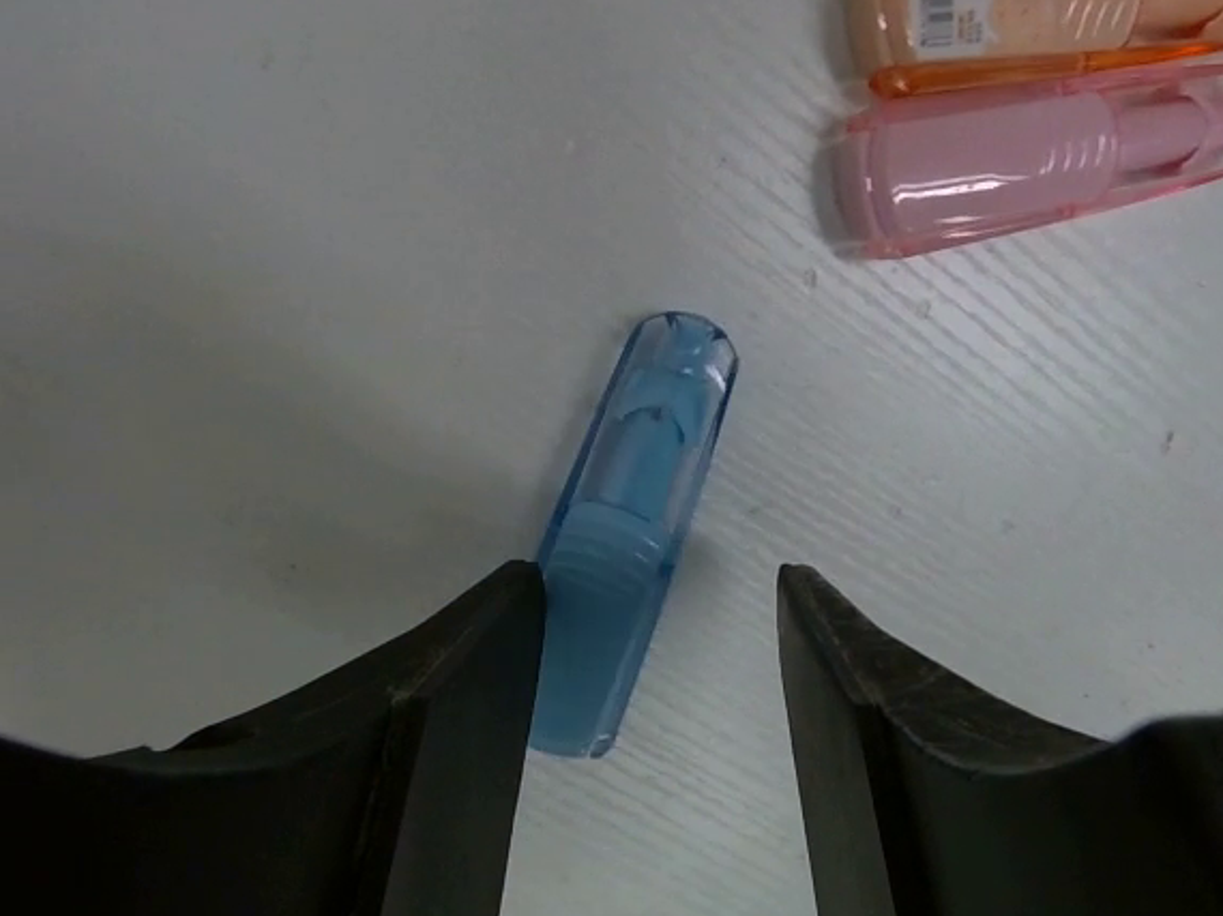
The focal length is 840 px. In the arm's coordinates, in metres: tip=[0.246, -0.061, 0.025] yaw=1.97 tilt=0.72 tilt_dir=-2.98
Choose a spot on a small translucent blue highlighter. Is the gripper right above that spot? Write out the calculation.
Small translucent blue highlighter: at (631, 528)
Spot straight below the gripper: (657, 579)
Gap right in the image ≈ -0.005 m
Gap up in the image ≈ 0.010 m
Image right, in the arm's axes = (cos(yaw), sin(yaw)) = (cos(1.97), sin(1.97)) = (-0.389, 0.921)
Image up, in the arm's axes = (-sin(yaw), cos(yaw)) = (-0.921, -0.389)
Move = gap right · image right + gap up · image up = -0.005 · (-0.389, 0.921) + 0.010 · (-0.921, -0.389) = (-0.007, -0.008) m
New position = tip + move = (0.246, -0.061) + (-0.007, -0.008) = (0.239, -0.069) m
Distance to move = √((-0.007)² + (-0.008)²) = 0.011 m
Lined up (within 0.02 m)? 0.011 < 0.02, so yes
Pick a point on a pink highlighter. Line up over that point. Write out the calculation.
Pink highlighter: at (1050, 155)
Spot straight below the gripper: (657, 579)
Gap right in the image ≈ 0.074 m
Gap up in the image ≈ 0.074 m
Image right, in the arm's axes = (cos(yaw), sin(yaw)) = (cos(1.97), sin(1.97)) = (-0.389, 0.921)
Image up, in the arm's axes = (-sin(yaw), cos(yaw)) = (-0.921, -0.389)
Move = gap right · image right + gap up · image up = 0.074 · (-0.389, 0.921) + 0.074 · (-0.921, -0.389) = (-0.097, 0.039) m
New position = tip + move = (0.246, -0.061) + (-0.097, 0.039) = (0.149, -0.022) m
Distance to move = √((-0.097)² + 0.039²) = 0.105 m
Lined up to begin with (within 0.02 m)? 0.105 ≥ 0.02, so no
